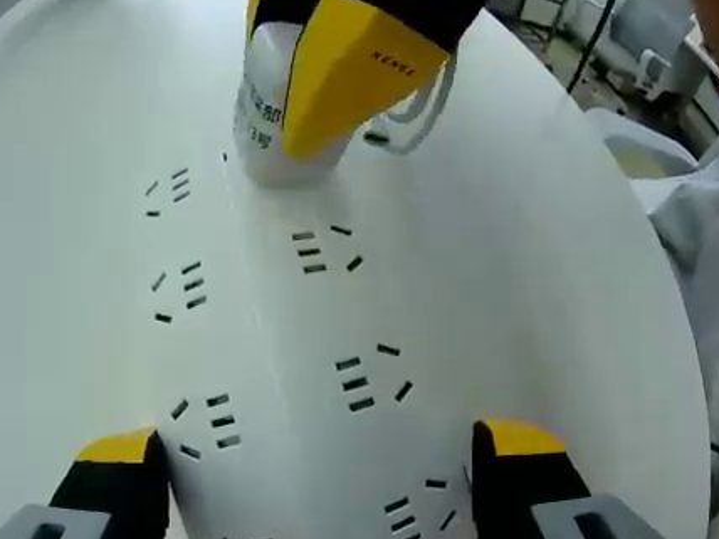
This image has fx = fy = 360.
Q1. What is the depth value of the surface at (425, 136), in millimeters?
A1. Roughly 184 mm.

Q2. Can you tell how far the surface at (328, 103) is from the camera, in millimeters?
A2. Estimated at 75 mm.

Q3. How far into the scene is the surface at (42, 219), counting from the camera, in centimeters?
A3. It's roughly 14.2 cm from the lens.

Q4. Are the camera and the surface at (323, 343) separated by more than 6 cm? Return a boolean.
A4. true

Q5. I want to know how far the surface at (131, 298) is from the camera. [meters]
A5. Roughly 0.130 m from the viewpoint.

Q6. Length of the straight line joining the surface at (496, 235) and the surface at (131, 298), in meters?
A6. Close to 0.169 m.

